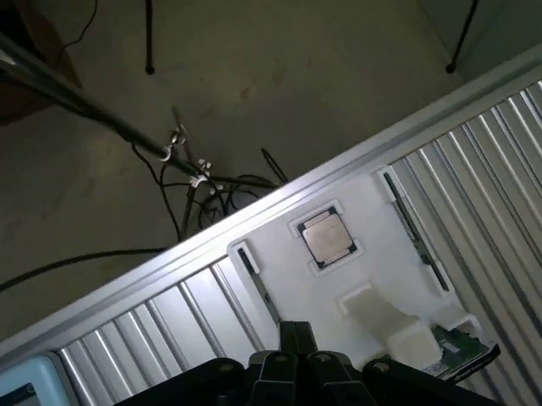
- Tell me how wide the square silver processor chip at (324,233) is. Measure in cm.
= 4.3
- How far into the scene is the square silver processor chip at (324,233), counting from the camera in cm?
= 34.0
